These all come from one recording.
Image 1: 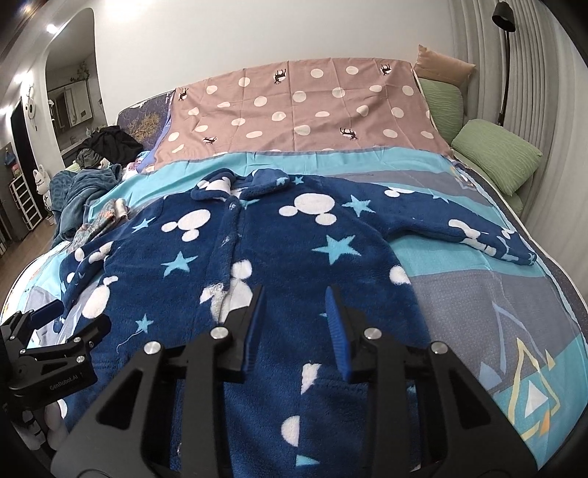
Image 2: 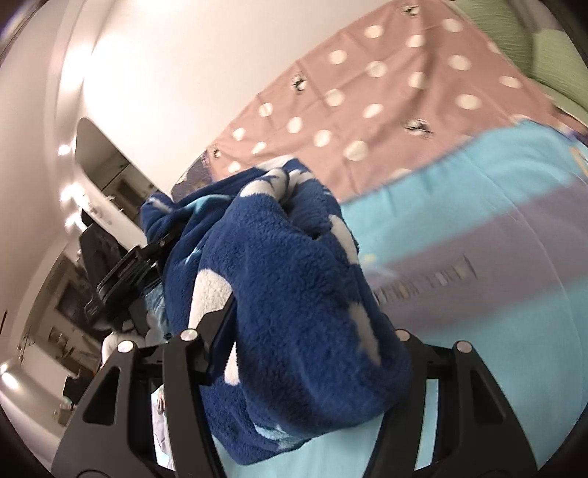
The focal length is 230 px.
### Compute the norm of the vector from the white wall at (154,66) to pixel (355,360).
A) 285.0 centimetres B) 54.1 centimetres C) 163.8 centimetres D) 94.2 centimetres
C

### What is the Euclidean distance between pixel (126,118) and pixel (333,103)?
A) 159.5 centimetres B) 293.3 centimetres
A

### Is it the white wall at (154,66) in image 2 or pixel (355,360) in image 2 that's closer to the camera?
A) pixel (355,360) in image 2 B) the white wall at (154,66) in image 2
A

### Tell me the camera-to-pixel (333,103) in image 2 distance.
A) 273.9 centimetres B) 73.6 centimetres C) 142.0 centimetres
B

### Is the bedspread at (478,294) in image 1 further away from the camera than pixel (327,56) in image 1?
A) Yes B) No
B

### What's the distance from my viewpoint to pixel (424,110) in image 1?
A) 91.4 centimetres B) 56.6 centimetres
A

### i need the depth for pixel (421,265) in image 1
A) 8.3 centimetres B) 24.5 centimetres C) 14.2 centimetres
B

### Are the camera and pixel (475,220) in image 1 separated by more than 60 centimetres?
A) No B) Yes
A

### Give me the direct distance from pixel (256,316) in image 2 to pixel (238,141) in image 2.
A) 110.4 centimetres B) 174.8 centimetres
A

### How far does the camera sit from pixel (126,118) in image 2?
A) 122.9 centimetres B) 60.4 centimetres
A

